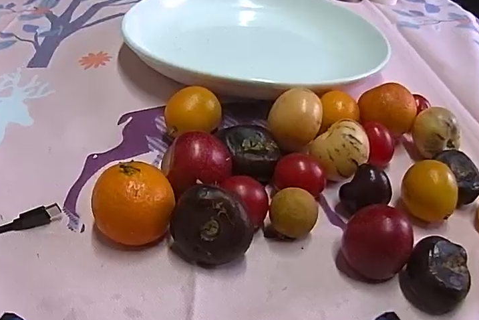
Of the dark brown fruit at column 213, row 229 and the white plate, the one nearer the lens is the dark brown fruit.
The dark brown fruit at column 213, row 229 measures 4.1 cm across.
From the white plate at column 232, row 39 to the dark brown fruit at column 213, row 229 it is 26.8 cm.
